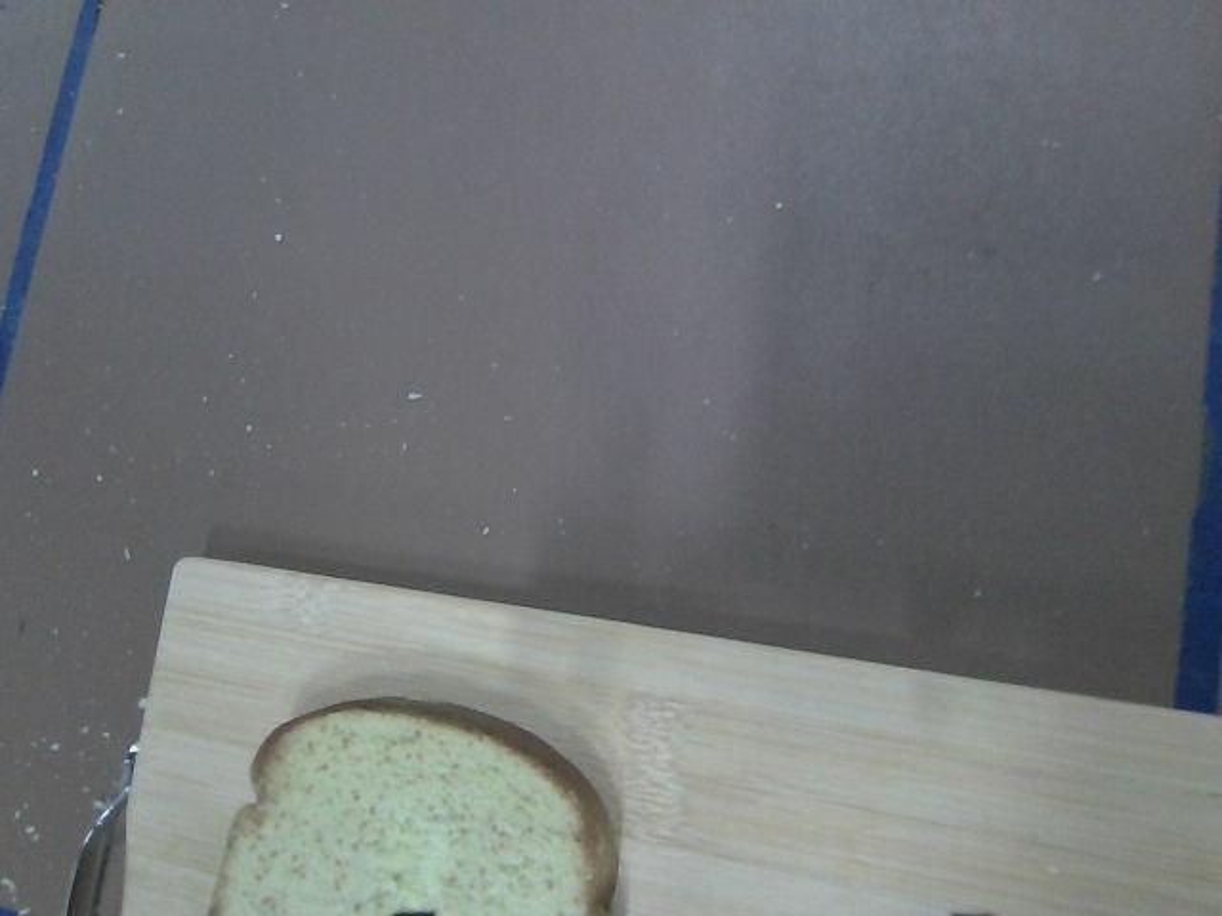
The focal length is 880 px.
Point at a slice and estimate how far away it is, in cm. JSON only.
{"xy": [396, 806], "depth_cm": 23.9}
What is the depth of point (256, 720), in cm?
27.3
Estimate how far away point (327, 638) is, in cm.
27.2
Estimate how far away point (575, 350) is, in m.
0.281
